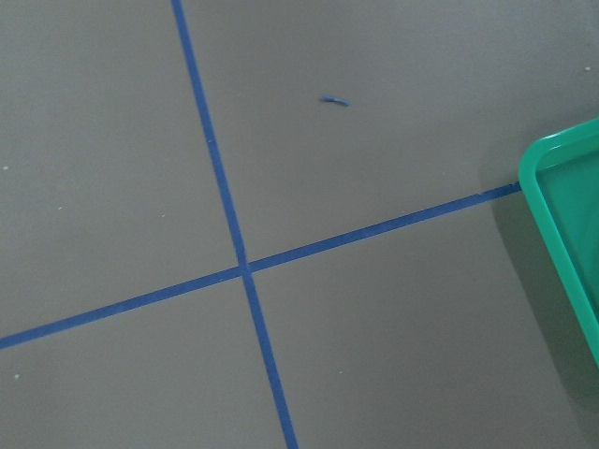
Operator: How much is the distance from the tray at column 562, row 215 to the spot at pixel column 85, row 377? In inches, please. Digits only.
Robot: 18.9
Operator: Camera-to-tray at column 562, row 215 range? In inches, please. Digits only.
Robot: 16.2
Operator: What is the distance between the spot at pixel column 30, row 244 and the spot at pixel column 447, row 169, measured point to point? In inches, please. Digits only.
Robot: 16.6
Operator: If you measured straight from the spot at pixel column 8, row 267 to the spot at pixel column 313, row 194 with a ruler, what would you get? In inches, please. Digits only.
Robot: 12.3
Operator: Estimate the distance that separates the spot at pixel column 380, row 143 and the spot at pixel column 246, row 13. In inches, please. Digits only.
Robot: 7.7
Operator: Give the depth of the spot at pixel column 313, row 194 relative to the camera. In inches, please. Digits only.
Robot: 16.9
Operator: Estimate how far from the lens the spot at pixel column 8, row 267 is. In inches, please. Digits only.
Robot: 17.0
Operator: What's the distance to the spot at pixel column 246, row 13 from the camera position? In inches, please. Digits only.
Robot: 17.9
